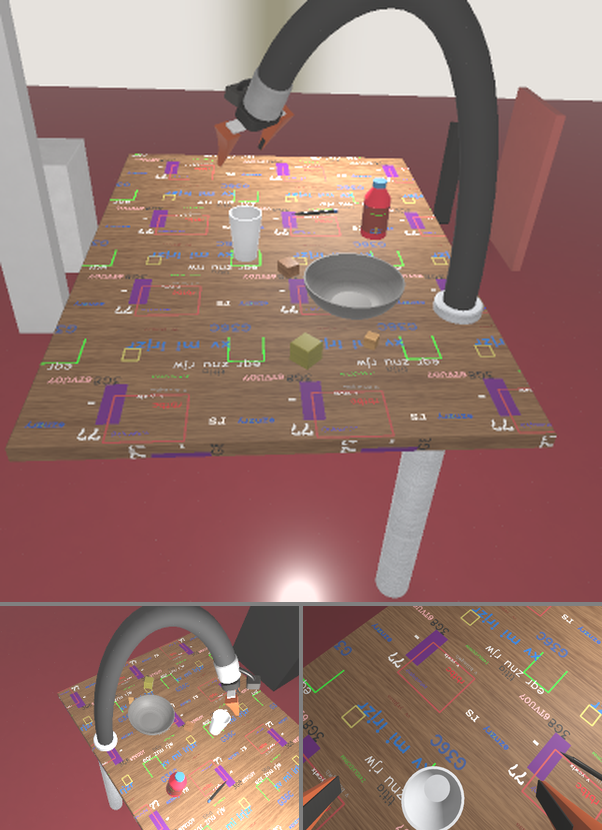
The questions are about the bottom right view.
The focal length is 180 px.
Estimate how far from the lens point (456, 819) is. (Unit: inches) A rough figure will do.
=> 7 inches.
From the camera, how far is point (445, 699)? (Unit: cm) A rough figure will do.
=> 33 centimeters.
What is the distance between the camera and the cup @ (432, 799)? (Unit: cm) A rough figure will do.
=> 28 centimeters.
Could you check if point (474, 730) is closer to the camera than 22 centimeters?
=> No.
